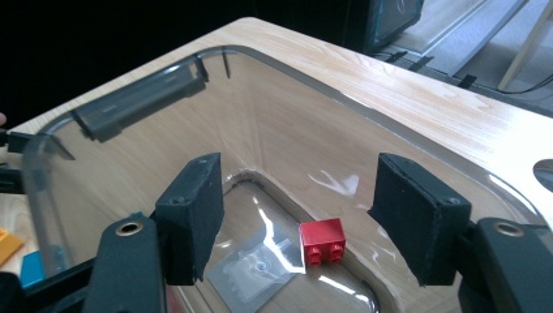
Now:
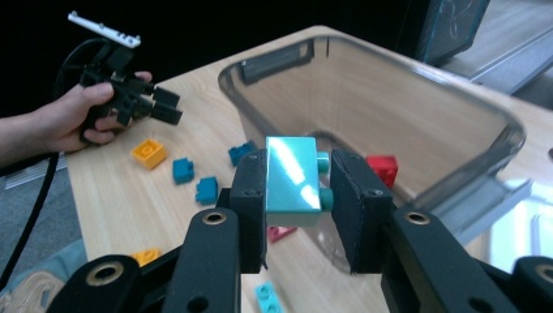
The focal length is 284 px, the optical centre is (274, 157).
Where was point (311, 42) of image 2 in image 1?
[198, 61]
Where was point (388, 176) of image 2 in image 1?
[333, 253]
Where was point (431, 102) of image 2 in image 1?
[380, 151]
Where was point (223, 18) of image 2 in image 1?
[145, 14]
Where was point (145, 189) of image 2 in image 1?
out of view
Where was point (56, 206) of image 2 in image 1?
out of view
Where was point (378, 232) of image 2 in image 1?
on the gripper
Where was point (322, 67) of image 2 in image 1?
[226, 92]
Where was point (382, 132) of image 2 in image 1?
[321, 180]
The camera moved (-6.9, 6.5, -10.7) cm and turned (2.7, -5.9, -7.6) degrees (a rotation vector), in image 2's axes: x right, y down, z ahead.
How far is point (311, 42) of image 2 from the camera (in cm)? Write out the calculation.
In image 1: (198, 61)
Lens distortion: small
Corrected for the turn = (198, 61) rotated by (-2.7, 5.9, 7.6) degrees = (241, 70)
Disparity in x = 241 - 311 = -70 px
Pixels from centre = 241 - 274 = -33 px
Depth = (focal length * move right - pixels from centre * move ahead) / disparity = (284 * (-6.9) - (-33) * (-10.7)) / (-70) = (-1959.6 - 353.1) / (-70) = -2312.7 / (-70) = 33.0 cm
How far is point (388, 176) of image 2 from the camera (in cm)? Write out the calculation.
In image 1: (333, 253)
Lens distortion: small
Corrected for the turn = (333, 253) rotated by (-2.7, 5.9, 7.6) degrees = (351, 280)
Disparity in y = 280 - 176 = 104 px
Pixels from centre = 280 - 157 = 123 px
Depth = (focal length * move down - pixels from centre * move ahead) / disparity = (284 * 6.5 - 123 * (-10.7)) / 104 = (1846 - (-1316.1)) / 104 = 3162.1 / 104 = 30.4 cm
